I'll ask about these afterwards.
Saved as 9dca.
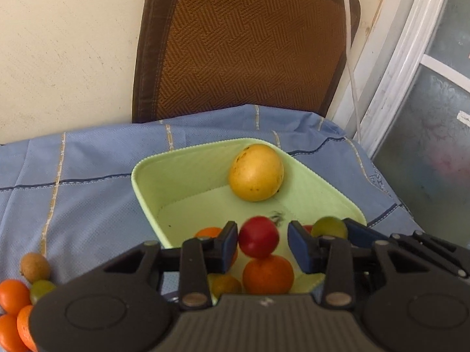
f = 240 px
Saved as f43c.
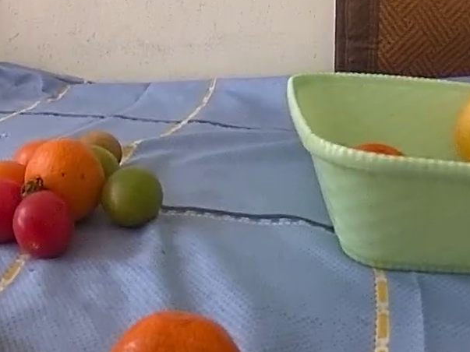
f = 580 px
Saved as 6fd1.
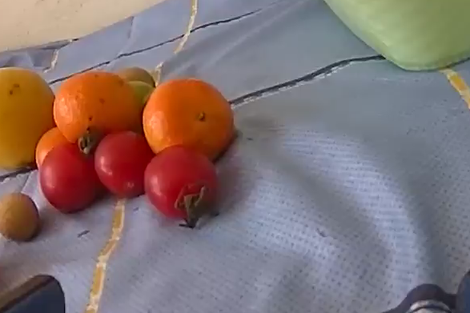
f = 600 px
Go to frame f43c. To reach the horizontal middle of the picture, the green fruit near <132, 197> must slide right.
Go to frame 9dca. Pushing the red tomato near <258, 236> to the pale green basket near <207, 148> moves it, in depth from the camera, farther
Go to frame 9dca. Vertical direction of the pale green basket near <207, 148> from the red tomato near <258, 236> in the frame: up
